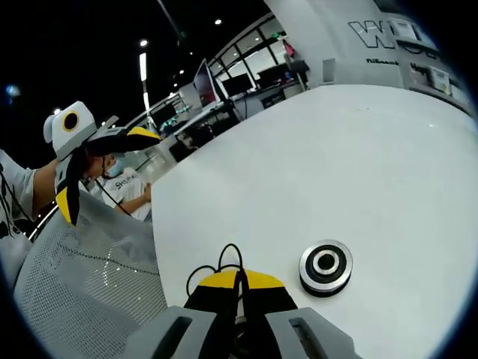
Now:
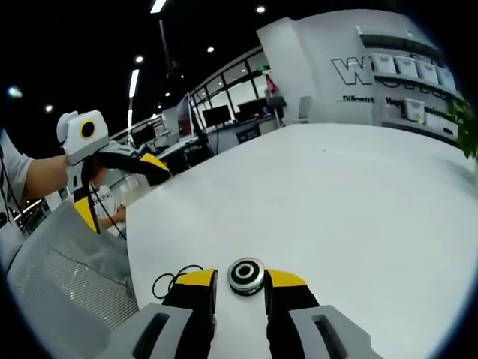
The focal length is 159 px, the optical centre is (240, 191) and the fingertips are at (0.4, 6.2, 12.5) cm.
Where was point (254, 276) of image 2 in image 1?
[339, 270]
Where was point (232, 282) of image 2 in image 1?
[307, 278]
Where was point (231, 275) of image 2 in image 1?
[306, 267]
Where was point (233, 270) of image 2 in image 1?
[309, 261]
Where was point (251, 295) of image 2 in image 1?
[328, 296]
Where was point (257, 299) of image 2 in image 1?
[336, 300]
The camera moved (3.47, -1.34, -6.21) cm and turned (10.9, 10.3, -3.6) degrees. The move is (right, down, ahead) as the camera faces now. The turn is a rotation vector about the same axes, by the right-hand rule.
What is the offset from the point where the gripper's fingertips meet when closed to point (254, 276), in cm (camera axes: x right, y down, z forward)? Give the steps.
Match in image 1: (339, 270)
Lens distortion: too large to triangulate
Depth by eye: about 14.6 cm
Right of the camera: about 1.4 cm
Down from the camera: about 8.7 cm
Offset = (right, down, depth) - fingertips = (1.4, 8.7, 14.6) - (0.4, 6.2, 12.5) = (1.0, 2.5, 2.1) cm
Is that point where the fingertips would close? no
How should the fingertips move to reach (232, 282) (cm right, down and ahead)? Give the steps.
Match in image 1: (307, 278)
Lens distortion: too large to triangulate
Depth by eye: about 14.6 cm
Right of the camera: about -0.8 cm
Down from the camera: about 9.5 cm
Offset = (right, down, depth) - fingertips = (-0.8, 9.5, 14.6) - (0.4, 6.2, 12.5) = (-1.2, 3.3, 2.1) cm
Is that point where the fingertips would close? no
